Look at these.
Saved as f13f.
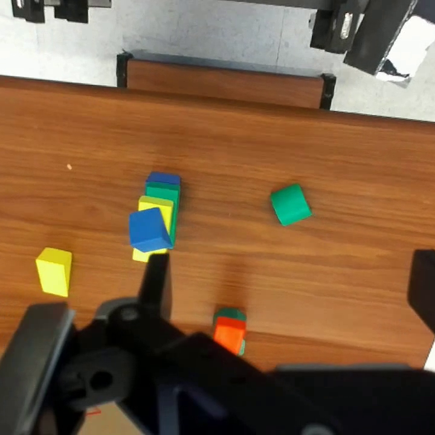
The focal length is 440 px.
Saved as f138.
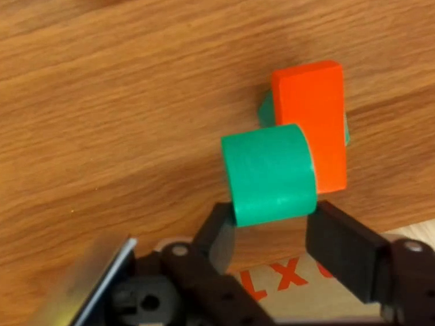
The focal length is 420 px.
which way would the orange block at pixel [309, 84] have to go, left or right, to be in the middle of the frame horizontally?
left
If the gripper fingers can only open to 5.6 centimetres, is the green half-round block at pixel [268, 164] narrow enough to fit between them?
yes
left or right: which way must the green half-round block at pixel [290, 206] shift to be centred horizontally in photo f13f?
left
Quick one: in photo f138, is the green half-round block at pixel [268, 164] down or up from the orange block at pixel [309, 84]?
down
